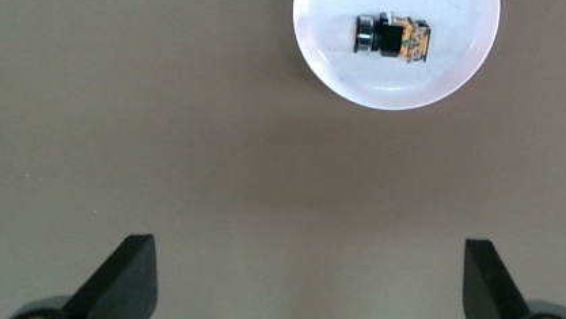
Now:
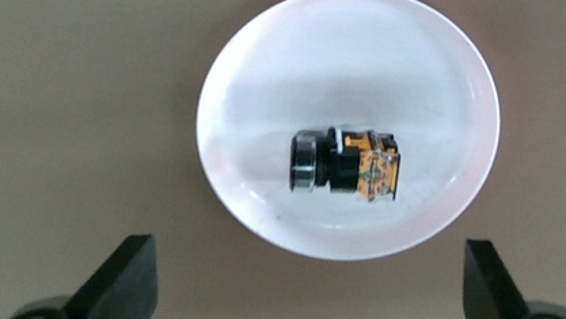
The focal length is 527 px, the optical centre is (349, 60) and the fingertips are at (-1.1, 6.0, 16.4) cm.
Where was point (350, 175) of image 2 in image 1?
[396, 42]
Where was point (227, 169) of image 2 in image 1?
[310, 39]
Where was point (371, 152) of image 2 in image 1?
[410, 26]
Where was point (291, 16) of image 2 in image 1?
out of view
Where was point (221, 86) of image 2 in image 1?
out of view
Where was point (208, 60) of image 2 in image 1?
out of view
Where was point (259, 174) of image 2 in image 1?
[330, 47]
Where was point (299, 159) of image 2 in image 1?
[361, 30]
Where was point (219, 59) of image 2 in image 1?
out of view
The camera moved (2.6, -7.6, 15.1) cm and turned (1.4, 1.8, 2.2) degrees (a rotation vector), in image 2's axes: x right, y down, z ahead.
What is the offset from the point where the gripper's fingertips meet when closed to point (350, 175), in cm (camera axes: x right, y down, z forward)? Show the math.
In image 1: (396, 42)
Lens distortion: small
Without the rotation = (396, 42) rotated by (-1.4, -1.8, -2.2) degrees = (379, 53)
Parallax in y = 53 − 175 = -122 px
Pixels from centre = 53 − 60 = -7 px
Depth = (focal length × move down − pixels from centre × move ahead) / parallax = (527 × (-7.6) − (-7) × 15.1) / (-122) = (-4005.2 − (-105.7)) / (-122) = -3899.5 / (-122) = 32.0 cm
Right of the camera = (x − centre x) × depth / focal length = (350 − 349) × 32.0 / 527 = 0.1 cm
Down from the camera = (y − centre y) × depth / focal length = (175 − 60) × 32.0 / 527 = 7.0 cm
Offset = (right, down, depth) − fingertips = (0.1, 7.0, 32.0) − (-1.1, 6.0, 16.4) = (1.2, 1.0, 15.6) cm
Between the fingers? no
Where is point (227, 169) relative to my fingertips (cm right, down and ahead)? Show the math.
In image 1: (310, 39)
Lens distortion: small
Without the rotation = (310, 39) rotated by (-1.4, -1.8, -2.2) degrees = (293, 54)
Parallax in y = 54 − 169 = -115 px
Pixels from centre = 54 − 60 = -6 px
Depth = (focal length × move down − pixels from centre × move ahead) / parallax = (527 × (-7.6) − (-6) × 15.1) / (-115) = (-4005.2 − (-90.6)) / (-115) = -3914.6 / (-115) = 34.0 cm
Right of the camera = (x − centre x) × depth / focal length = (227 − 349) × 34.0 / 527 = -7.9 cm
Down from the camera = (y − centre y) × depth / focal length = (169 − 60) × 34.0 / 527 = 7.0 cm
Offset = (right, down, depth) − fingertips = (-7.9, 7.0, 34.0) − (-1.1, 6.0, 16.4) = (-6.8, 1.0, 17.6) cm
Between the fingers? no
